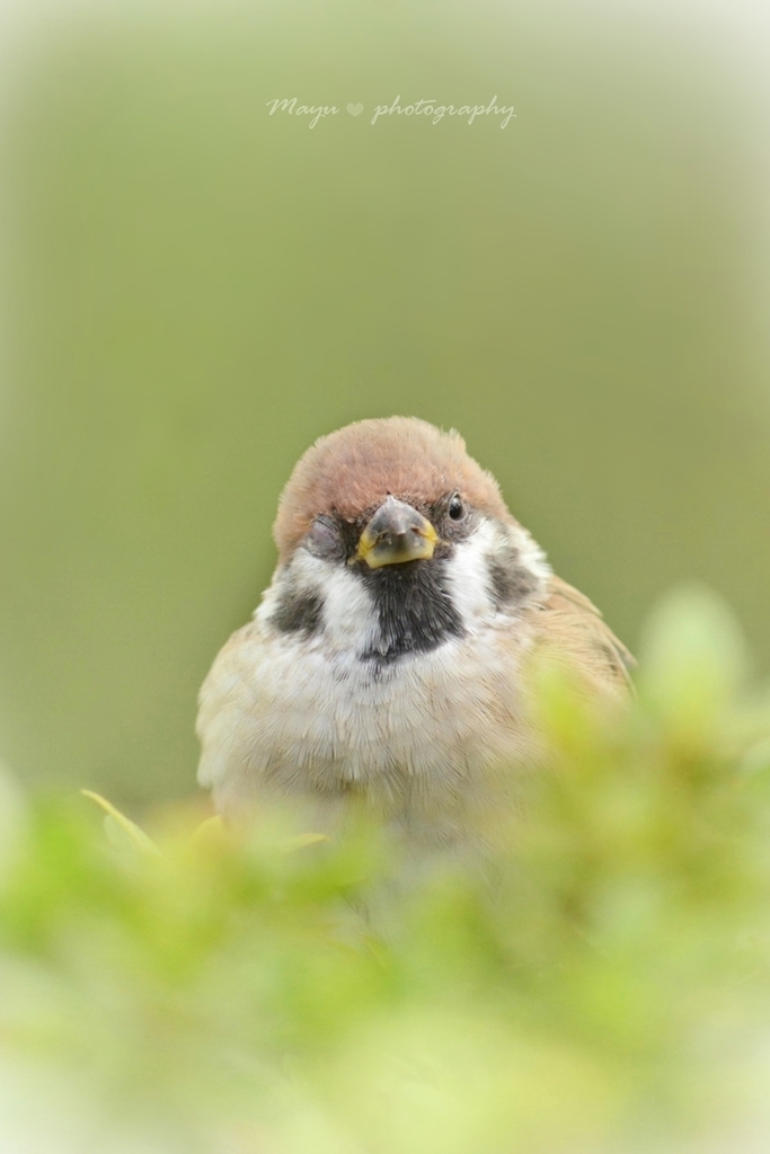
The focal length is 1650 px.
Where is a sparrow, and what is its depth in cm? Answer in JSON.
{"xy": [395, 645], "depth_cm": 23.0}
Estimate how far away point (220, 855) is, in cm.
12.9
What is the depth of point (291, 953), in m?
0.12
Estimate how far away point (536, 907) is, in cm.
13.3
